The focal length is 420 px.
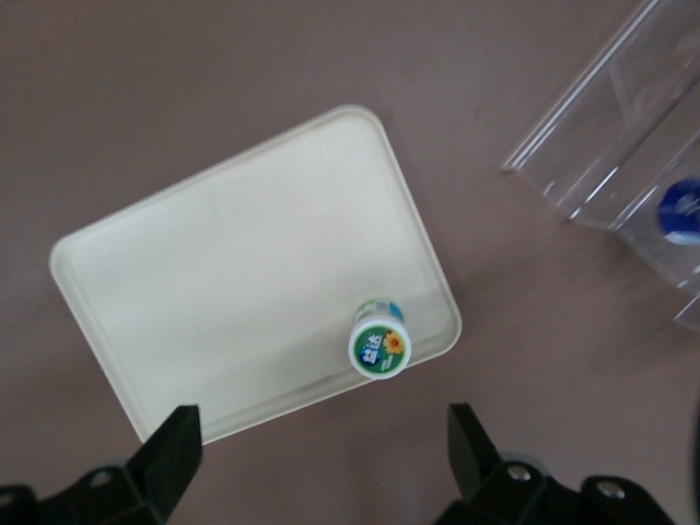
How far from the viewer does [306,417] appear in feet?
1.536

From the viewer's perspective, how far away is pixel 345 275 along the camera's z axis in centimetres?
44.0

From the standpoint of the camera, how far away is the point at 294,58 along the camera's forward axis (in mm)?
410

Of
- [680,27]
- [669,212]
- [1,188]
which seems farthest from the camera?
[1,188]

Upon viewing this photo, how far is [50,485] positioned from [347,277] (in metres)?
0.439

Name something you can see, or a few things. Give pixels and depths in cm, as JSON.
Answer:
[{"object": "tray", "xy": [220, 284], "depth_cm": 44.9}]

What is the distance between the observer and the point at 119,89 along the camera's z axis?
42.4cm

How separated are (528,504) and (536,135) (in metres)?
0.395

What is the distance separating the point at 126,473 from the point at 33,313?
0.478m

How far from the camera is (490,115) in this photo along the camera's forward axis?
40.8 cm

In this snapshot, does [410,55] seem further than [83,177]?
No

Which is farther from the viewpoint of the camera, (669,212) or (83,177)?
(83,177)

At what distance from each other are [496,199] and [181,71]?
340mm

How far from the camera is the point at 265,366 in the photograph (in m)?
0.461

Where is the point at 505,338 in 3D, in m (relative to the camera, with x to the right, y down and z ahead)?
(0.159, 0.079, 0.443)

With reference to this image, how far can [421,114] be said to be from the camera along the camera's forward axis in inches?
16.22

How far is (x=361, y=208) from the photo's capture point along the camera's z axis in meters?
0.428

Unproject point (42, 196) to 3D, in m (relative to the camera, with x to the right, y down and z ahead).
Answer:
(-0.334, -0.072, 0.446)
